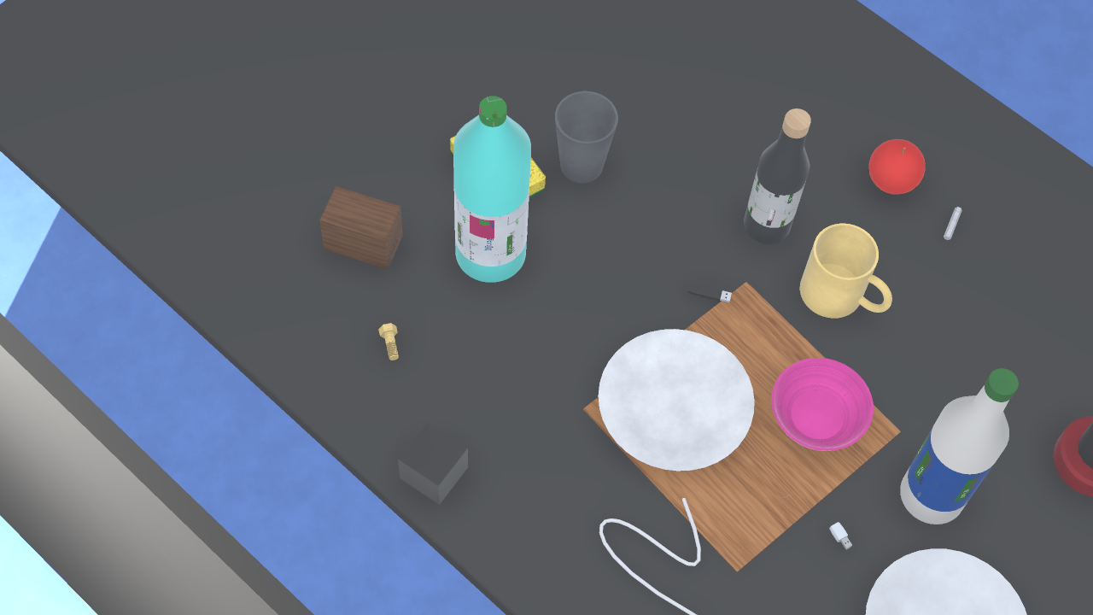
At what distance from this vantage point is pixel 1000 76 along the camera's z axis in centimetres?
332.0

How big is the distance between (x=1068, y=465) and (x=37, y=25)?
1426 mm

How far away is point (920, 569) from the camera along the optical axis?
190.6 cm

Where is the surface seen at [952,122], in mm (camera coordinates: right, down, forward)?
(535, -243, 2216)

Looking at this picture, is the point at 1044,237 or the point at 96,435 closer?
the point at 96,435

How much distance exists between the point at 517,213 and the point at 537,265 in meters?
0.15

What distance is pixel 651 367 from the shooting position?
6.631 feet

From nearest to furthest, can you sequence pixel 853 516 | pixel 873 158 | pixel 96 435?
pixel 96 435 → pixel 853 516 → pixel 873 158

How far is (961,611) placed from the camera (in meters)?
1.89

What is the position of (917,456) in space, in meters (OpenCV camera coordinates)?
(0.417, 0.168, 1.892)

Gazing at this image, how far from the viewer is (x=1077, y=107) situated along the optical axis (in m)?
3.29

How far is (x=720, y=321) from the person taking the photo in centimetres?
206.0

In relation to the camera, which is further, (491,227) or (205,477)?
(205,477)

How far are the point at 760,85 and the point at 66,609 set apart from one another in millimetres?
1418

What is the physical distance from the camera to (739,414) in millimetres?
1986

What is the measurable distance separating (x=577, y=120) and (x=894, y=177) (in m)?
0.40

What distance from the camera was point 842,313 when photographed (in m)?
2.06
